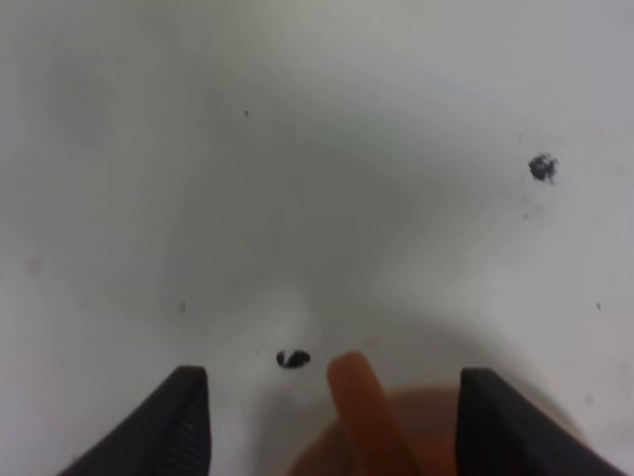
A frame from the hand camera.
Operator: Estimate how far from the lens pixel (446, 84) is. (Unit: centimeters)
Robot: 18.0
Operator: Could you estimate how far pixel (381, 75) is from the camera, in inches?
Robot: 7.1
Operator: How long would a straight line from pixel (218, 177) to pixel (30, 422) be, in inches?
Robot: 3.5
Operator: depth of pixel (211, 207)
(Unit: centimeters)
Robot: 17.6
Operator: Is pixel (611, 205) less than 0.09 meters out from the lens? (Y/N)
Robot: N
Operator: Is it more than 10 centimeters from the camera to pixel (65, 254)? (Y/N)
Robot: Y
